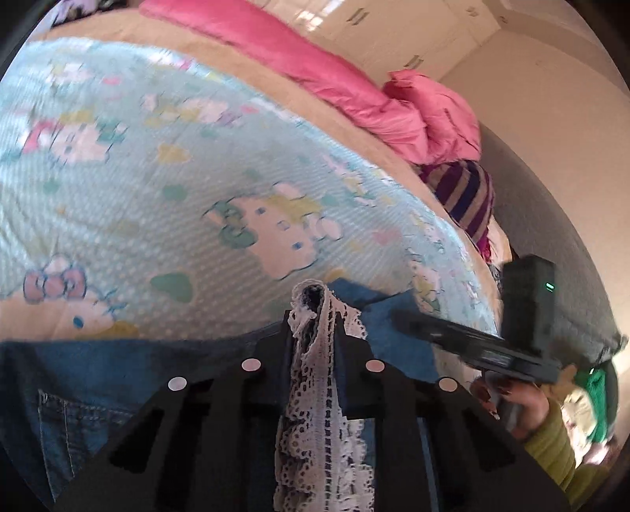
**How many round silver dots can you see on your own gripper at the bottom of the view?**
There are four round silver dots.

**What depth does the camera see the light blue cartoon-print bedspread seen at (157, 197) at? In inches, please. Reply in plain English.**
Judging by eye, the light blue cartoon-print bedspread seen at (157, 197) is 6 inches from the camera.

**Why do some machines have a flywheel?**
A flywheel stores rotational energy and helps keep the machine's speed steady.

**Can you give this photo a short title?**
Handling clothes on a bed

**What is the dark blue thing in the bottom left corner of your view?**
A denim garment

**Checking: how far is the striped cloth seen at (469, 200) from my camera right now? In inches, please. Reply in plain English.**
The distance from the camera to the striped cloth seen at (469, 200) is 31 inches.

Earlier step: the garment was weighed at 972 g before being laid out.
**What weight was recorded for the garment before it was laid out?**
972 g

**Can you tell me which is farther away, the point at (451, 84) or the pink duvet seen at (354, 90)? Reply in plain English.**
In this photo, of the point at (451, 84) and the pink duvet seen at (354, 90), the more distant one is the point at (451, 84).

